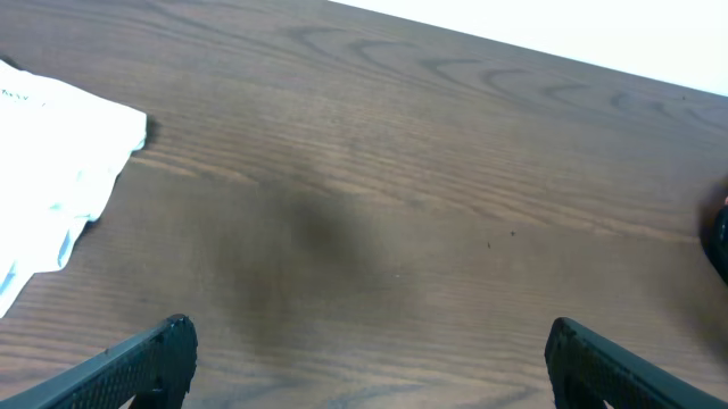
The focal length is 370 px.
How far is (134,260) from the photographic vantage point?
31.9 centimetres

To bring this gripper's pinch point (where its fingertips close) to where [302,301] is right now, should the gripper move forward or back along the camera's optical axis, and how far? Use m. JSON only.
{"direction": "forward", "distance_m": 0.240}

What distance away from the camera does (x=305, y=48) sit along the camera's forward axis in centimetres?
50.2

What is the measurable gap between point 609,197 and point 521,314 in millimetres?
239

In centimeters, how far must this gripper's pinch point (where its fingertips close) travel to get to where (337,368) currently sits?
24.5

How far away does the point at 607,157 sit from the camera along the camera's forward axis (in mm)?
537

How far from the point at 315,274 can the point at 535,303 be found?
0.234 meters

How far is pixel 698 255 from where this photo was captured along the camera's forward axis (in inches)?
18.97

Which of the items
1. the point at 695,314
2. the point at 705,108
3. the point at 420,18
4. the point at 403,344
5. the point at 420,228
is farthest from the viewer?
the point at 705,108

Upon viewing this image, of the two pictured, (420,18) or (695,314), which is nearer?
(695,314)

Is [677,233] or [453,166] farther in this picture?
[677,233]

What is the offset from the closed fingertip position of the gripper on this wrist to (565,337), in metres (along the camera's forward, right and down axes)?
(-0.008, 0.048, -0.002)

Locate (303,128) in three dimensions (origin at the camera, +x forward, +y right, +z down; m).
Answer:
(0.433, -0.075, -0.090)

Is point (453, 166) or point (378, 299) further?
point (453, 166)

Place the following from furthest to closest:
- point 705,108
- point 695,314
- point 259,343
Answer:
point 705,108, point 695,314, point 259,343

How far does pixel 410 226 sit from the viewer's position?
402 mm

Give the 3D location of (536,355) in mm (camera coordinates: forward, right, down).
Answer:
(362, 167, 148)

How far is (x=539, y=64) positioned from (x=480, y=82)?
145 millimetres

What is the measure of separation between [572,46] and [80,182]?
729 mm

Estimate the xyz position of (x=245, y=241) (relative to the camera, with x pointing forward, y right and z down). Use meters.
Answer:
(0.350, -0.116, 0.034)

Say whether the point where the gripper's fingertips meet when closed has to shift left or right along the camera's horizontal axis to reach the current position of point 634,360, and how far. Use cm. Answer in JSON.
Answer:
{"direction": "right", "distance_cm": 5.2}

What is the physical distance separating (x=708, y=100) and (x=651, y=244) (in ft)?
1.414

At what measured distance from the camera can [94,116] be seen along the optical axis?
0.332 m

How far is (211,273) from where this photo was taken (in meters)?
0.329

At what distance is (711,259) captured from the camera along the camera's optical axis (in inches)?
18.85

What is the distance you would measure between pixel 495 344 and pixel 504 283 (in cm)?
6.7

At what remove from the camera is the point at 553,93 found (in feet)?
1.917
